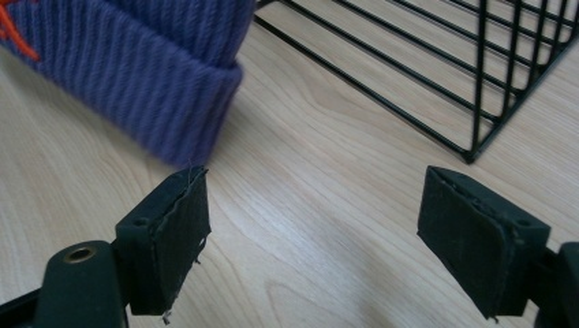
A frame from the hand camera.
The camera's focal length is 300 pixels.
nearer to lens (the spot at (x=148, y=89) / the spot at (x=253, y=82)) = spot at (x=148, y=89)
sensor-to-spot at (x=18, y=178) distance (centimeters) = 15.7
3D distance between the spot at (x=112, y=219) and the spot at (x=18, y=178) (centimeters) = 6.2
the spot at (x=242, y=137) z-depth (centimeters) = 16.9
the spot at (x=15, y=112) camera range (centimeters) = 18.0
depth to the spot at (x=551, y=170) (centimeters) = 15.5
3D distance between the spot at (x=242, y=137) and the spot at (x=15, y=112) (centimeters) = 14.2
the spot at (x=551, y=170)–the spot at (x=253, y=82) distance (centimeters) = 17.4
